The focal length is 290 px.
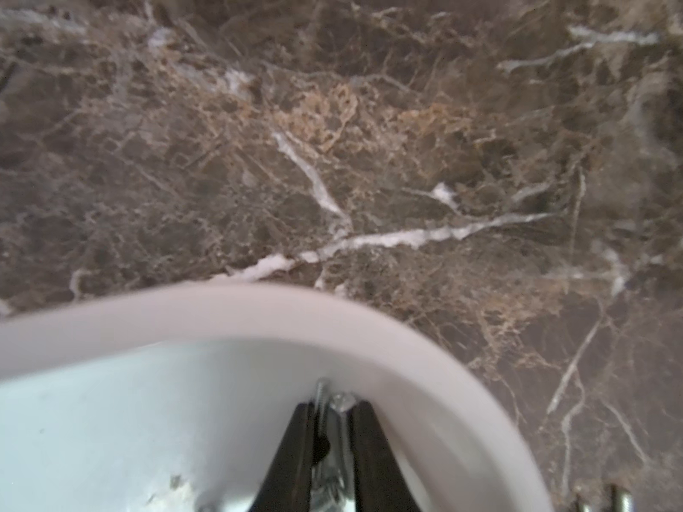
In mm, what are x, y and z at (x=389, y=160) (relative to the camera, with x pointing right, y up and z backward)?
(18, 33, -107)

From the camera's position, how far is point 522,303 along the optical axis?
0.120 m

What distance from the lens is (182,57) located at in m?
0.091

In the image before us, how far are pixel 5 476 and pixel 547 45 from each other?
0.232m

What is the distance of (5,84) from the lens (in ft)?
0.265

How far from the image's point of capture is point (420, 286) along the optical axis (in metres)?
0.110

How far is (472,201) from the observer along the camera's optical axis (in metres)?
0.115

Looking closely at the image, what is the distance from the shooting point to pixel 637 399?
134 millimetres

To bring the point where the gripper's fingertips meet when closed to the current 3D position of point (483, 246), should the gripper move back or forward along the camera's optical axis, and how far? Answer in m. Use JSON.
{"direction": "forward", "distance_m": 0.021}

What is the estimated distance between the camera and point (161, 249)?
90mm

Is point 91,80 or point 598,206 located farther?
point 598,206

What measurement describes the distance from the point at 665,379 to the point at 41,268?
250 millimetres

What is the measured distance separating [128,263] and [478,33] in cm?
14.9

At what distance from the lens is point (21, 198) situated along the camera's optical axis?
82mm

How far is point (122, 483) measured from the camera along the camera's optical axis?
0.085m

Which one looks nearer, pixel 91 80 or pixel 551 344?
pixel 91 80

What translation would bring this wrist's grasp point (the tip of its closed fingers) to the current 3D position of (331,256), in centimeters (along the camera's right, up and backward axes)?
(0.0, 5.1, -0.8)

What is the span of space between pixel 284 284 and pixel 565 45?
146 mm

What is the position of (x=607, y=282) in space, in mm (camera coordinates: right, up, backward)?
(115, -11, -130)

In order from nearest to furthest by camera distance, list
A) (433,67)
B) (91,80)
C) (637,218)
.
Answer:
(91,80), (433,67), (637,218)

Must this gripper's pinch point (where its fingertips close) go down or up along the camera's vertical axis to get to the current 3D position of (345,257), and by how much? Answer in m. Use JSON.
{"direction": "up", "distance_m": 0.051}

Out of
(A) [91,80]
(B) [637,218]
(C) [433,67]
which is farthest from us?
(B) [637,218]

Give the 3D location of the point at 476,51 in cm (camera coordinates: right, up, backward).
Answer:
(5.2, 7.4, -11.5)

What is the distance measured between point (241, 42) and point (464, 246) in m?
0.105

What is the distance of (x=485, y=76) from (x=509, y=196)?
4.5cm

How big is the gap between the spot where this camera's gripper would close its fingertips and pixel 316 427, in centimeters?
0.6

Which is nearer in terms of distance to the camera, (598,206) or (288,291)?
(288,291)
